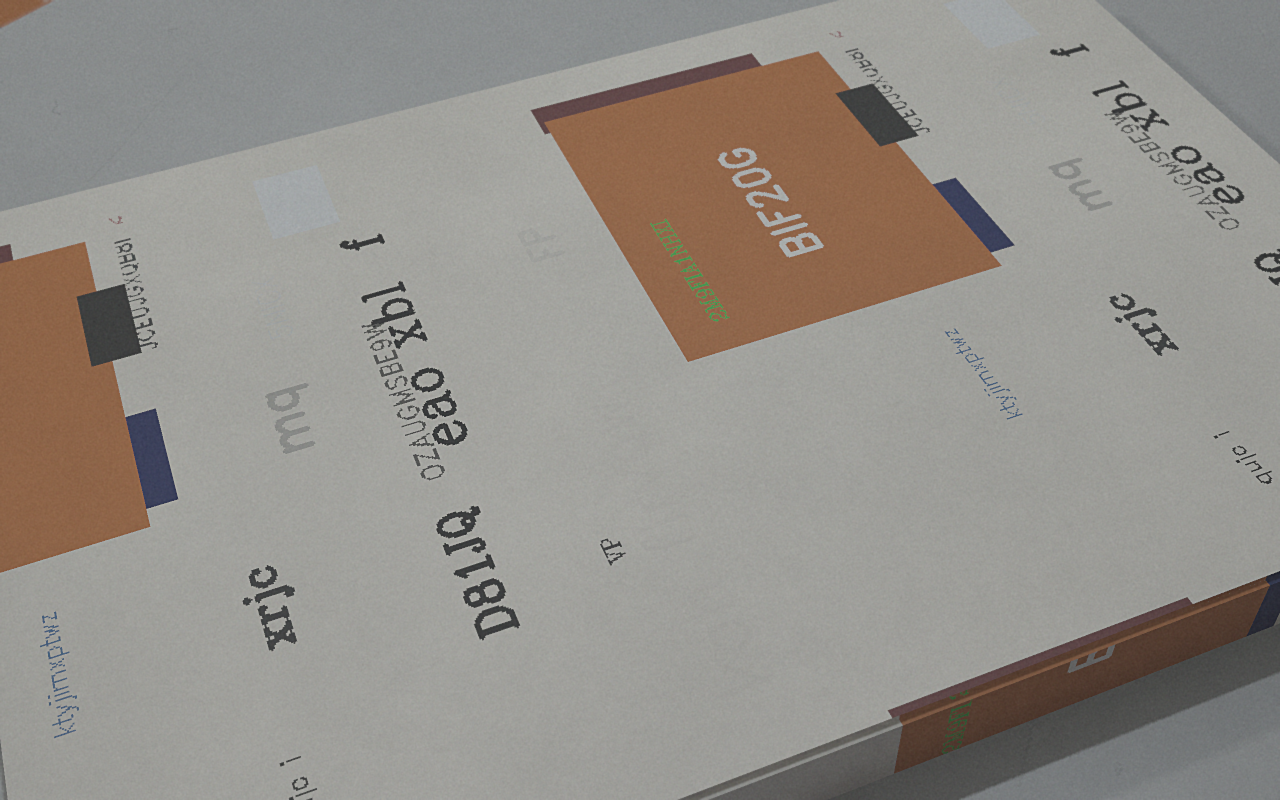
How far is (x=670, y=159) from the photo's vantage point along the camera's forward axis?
27.8 centimetres

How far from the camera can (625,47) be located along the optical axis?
0.327 meters

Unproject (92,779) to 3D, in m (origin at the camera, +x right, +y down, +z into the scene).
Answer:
(-0.070, 0.048, 0.194)

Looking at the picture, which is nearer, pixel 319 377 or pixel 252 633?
pixel 252 633

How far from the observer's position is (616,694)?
0.659ft

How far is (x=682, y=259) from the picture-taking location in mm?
259

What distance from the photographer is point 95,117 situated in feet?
1.032

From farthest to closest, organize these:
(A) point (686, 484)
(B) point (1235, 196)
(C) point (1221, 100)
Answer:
(C) point (1221, 100) > (B) point (1235, 196) > (A) point (686, 484)

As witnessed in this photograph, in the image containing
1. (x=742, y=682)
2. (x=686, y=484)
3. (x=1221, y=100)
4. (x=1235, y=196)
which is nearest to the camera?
(x=742, y=682)

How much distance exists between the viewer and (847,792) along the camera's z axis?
0.205m

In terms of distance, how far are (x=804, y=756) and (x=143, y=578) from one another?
0.096m

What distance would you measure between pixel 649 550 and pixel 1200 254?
11.1 cm

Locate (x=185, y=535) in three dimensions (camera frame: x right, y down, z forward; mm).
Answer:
(-66, 20, 221)

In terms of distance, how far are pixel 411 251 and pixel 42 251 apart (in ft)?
0.212

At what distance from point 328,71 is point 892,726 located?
19.5cm

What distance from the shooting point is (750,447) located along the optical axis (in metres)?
0.230

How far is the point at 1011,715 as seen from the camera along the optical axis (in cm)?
20.8

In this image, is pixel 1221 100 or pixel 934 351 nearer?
pixel 934 351

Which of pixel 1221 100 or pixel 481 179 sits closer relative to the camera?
pixel 481 179

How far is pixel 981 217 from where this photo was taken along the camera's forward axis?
0.265 meters

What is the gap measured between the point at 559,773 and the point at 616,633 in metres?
0.022

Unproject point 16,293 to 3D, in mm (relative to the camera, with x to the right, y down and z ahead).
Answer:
(-106, -18, 258)

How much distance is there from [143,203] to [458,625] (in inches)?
4.43
